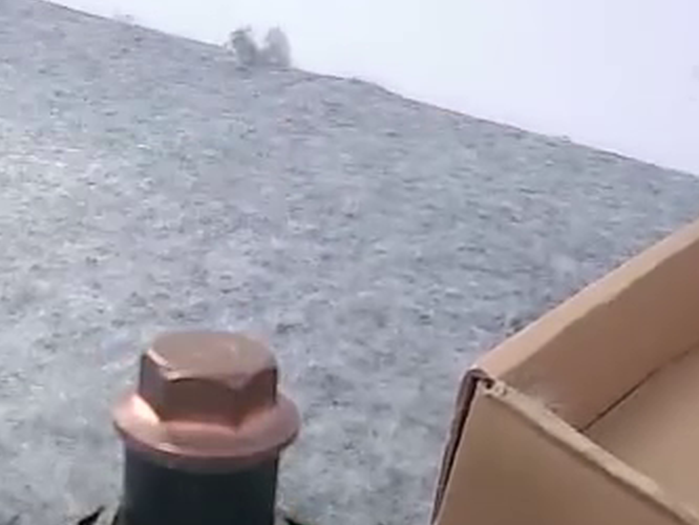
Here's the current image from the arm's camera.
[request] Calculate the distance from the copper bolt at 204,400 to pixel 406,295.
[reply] approximately 21.2 cm
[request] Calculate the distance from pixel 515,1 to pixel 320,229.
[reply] approximately 16.9 cm
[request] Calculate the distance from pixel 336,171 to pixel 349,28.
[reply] approximately 13.2 cm
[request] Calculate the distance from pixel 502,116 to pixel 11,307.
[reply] approximately 27.8 cm
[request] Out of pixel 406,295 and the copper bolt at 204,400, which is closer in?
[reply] the copper bolt at 204,400
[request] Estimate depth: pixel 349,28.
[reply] approximately 49.8 cm
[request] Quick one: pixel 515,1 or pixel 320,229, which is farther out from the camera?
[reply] pixel 515,1
